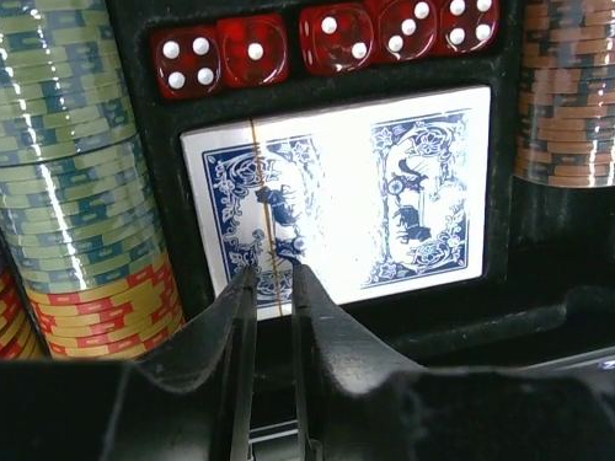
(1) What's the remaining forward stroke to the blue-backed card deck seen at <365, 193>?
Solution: About 0.7 inches along the axis.
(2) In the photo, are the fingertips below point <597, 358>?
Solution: No.
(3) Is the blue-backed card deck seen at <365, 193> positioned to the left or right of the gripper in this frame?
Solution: That's right.
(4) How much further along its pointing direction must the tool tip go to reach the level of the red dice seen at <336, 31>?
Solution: It's 1.5 inches.
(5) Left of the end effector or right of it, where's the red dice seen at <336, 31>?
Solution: Easy: right.
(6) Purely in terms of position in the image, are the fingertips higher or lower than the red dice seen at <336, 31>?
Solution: The fingertips are lower in the image.
